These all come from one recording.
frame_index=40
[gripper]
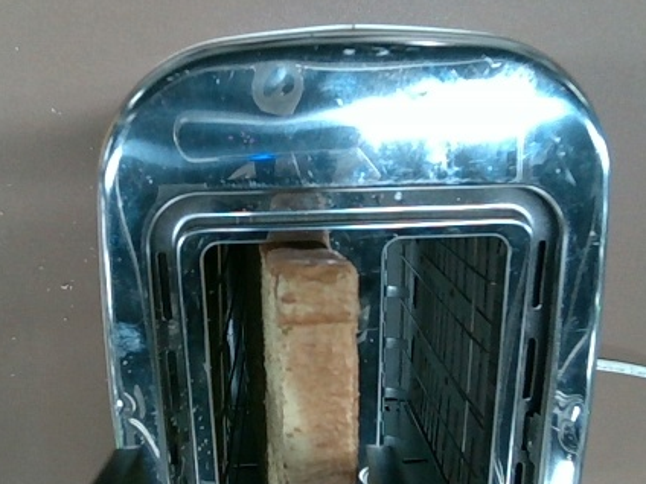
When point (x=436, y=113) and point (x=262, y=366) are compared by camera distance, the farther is point (x=262, y=366).
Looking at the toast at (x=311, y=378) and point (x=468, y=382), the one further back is point (x=468, y=382).
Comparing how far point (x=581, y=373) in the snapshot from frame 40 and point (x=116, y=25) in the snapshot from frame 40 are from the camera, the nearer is point (x=581, y=373) in the snapshot from frame 40.
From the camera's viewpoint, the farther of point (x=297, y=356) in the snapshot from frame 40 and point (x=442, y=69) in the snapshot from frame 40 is point (x=442, y=69) in the snapshot from frame 40.
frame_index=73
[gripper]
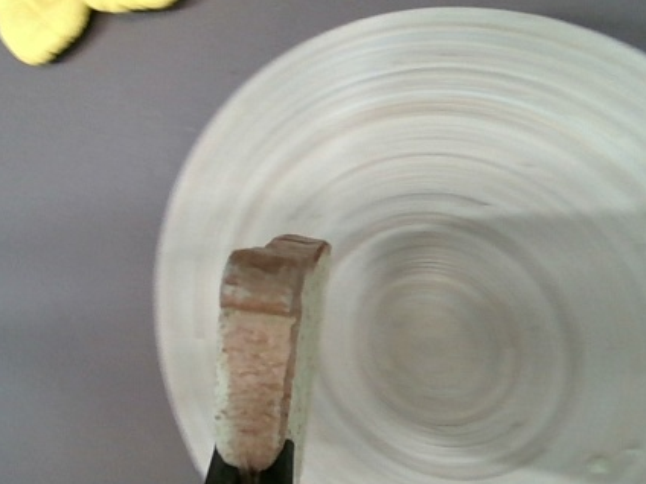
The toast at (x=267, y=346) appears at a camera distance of 141mm.
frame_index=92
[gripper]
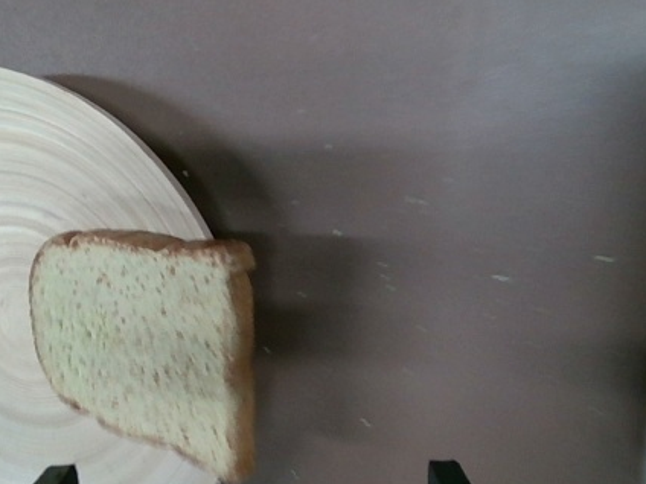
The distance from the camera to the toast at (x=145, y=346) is 296mm.
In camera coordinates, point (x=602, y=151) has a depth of 277mm.
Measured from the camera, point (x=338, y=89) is 295mm away.
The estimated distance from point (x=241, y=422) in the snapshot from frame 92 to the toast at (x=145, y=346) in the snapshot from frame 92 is 63mm.
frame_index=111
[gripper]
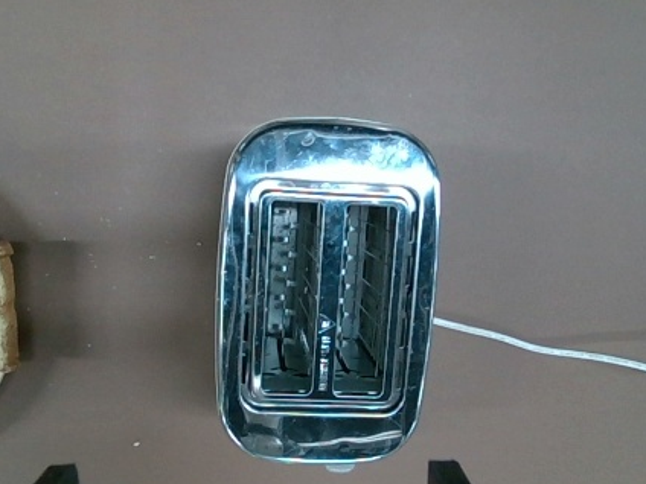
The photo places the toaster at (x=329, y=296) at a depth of 422mm.
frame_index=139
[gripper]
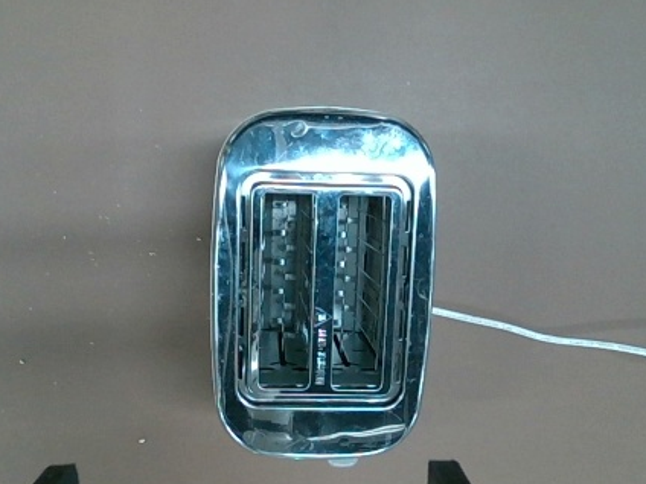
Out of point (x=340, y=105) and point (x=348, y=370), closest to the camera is point (x=348, y=370).
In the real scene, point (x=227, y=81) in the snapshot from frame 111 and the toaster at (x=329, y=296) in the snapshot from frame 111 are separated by 256mm, point to point.
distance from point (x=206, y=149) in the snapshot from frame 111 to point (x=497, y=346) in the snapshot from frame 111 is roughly 360mm
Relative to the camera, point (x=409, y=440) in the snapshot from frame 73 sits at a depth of 297mm.
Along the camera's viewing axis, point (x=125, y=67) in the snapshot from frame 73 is 362mm out.
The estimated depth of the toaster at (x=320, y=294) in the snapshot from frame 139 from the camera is 415mm.
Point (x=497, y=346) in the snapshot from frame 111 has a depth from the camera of 623mm.
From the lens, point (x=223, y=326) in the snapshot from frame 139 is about 408mm away.
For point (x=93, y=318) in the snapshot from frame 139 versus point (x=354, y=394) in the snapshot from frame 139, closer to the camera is point (x=354, y=394) in the snapshot from frame 139.
